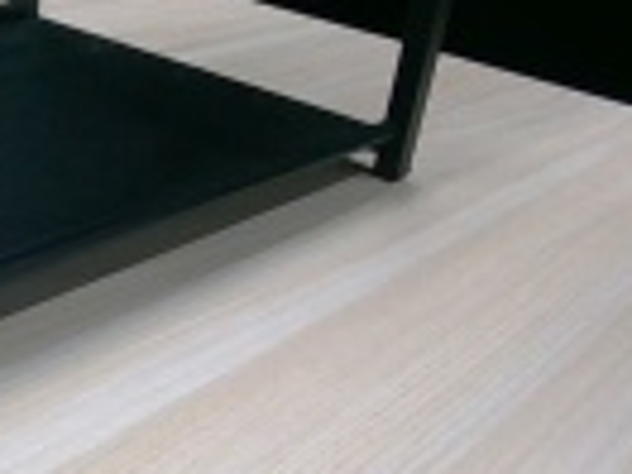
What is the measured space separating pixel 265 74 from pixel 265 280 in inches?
8.44

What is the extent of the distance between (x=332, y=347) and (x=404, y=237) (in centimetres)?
8.2

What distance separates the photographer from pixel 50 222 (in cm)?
29.2

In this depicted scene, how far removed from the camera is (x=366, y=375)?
269 millimetres

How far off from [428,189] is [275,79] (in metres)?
0.132

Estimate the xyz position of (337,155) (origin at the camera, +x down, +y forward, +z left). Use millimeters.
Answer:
(-27, 361, -5)

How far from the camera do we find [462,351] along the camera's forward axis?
0.288m

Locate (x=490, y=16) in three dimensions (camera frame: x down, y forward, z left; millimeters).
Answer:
(-189, 956, -143)

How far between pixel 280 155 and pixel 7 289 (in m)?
0.126

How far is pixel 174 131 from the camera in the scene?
0.371m

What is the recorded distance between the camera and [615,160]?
45.8 centimetres

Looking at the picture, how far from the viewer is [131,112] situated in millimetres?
382

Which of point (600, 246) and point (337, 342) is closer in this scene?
point (337, 342)

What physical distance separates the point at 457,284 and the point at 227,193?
0.242 ft

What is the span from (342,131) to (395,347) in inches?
4.96

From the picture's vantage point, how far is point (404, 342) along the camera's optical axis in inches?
11.33

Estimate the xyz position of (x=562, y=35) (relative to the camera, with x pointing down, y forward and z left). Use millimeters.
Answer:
(-163, 914, -193)

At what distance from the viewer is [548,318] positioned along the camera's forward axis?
1.033 feet

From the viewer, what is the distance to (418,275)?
0.326m
